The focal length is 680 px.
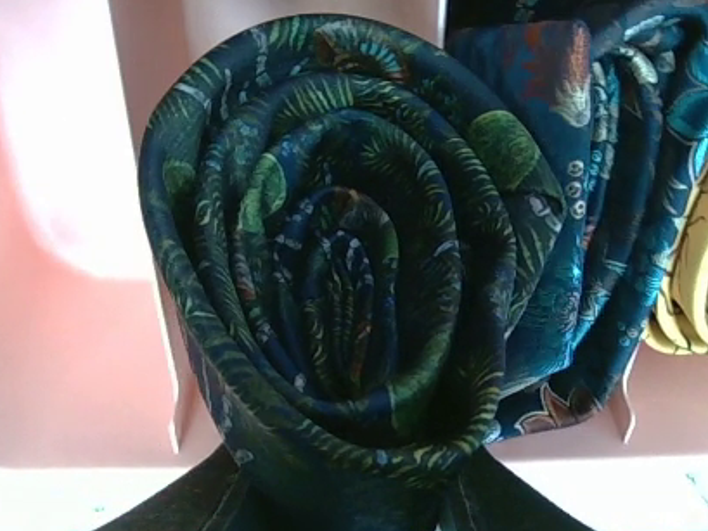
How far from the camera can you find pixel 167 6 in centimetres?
17.3

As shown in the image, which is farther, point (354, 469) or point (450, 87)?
point (450, 87)

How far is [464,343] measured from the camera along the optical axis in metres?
0.09

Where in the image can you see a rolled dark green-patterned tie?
(348, 267)

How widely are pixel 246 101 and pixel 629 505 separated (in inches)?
11.67

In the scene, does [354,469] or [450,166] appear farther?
[450,166]

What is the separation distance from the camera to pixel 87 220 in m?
0.22

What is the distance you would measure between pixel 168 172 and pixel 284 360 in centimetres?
3.2

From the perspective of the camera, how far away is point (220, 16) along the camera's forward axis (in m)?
0.19

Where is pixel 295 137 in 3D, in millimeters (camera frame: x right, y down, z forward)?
(-9, -21, 113)

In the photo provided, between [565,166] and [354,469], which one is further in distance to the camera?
[565,166]

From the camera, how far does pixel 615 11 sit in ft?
0.41

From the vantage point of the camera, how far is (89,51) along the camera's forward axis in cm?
19.6

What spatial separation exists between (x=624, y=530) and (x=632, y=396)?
179mm

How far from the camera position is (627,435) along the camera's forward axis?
0.598 feet

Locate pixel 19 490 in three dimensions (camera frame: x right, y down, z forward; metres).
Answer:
(-0.146, 0.099, 0.296)

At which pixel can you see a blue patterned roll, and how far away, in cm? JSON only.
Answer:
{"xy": [617, 128], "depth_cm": 14.2}

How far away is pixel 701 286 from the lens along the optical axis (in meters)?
0.16

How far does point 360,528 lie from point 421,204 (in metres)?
0.05
